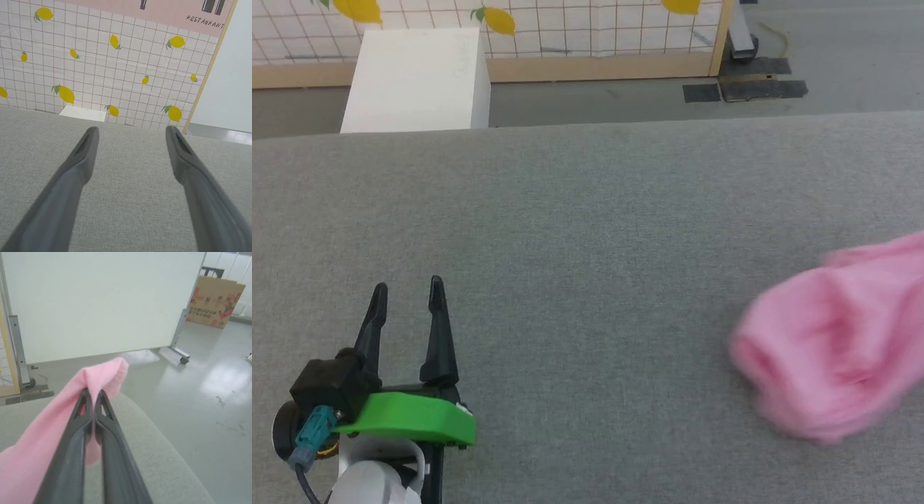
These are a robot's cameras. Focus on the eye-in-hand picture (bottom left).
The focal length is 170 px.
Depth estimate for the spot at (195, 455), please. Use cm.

84.6

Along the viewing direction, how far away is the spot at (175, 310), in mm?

1273

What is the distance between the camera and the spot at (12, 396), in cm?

80.2

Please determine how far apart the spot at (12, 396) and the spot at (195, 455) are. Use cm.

91.8

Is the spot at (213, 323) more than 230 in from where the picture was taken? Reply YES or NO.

NO.

